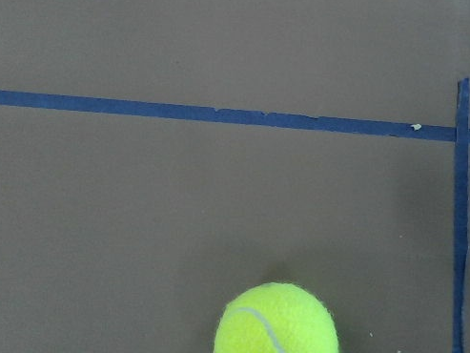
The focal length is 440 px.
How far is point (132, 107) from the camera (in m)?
0.301
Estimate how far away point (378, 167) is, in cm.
29.9
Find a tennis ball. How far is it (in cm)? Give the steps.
Position in the image: (275, 317)
Edges: (221, 318), (331, 318)
Apparent size = 331 − 221 = 110 px
Actual size ≈ 6.2 cm
Depth = focal length × actual size / apparent size = 440 × 6.2 / 110 = 24.8 cm
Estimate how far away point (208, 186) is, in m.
0.295
